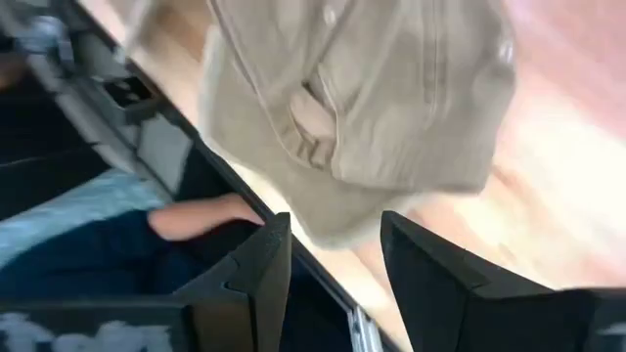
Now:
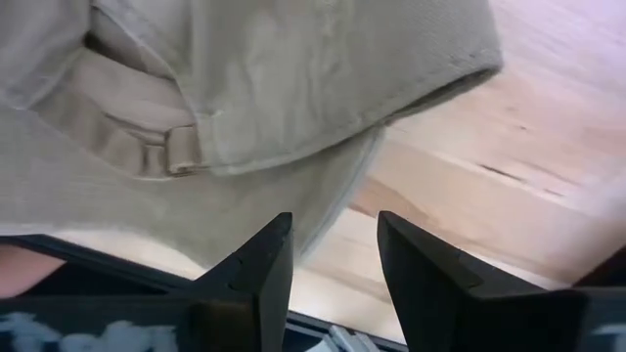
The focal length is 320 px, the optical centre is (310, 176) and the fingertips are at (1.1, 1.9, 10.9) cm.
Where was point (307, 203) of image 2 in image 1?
[370, 213]
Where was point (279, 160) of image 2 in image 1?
[368, 184]
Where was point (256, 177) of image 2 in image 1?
[353, 187]
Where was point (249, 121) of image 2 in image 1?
[363, 156]
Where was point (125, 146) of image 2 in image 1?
[295, 138]
